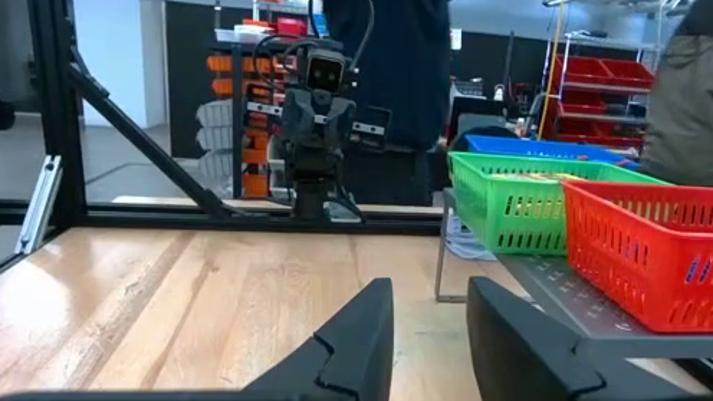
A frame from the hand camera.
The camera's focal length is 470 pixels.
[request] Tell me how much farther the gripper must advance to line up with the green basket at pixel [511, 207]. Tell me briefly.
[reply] 0.201 m or so.
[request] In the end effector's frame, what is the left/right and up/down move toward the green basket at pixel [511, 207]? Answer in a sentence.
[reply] The sideways and vertical offset from the gripper's axis to the green basket at pixel [511, 207] is 0.075 m to the right and 0.050 m down.
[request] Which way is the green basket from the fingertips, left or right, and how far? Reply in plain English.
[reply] 0.075 m to the right to line up with the green basket.
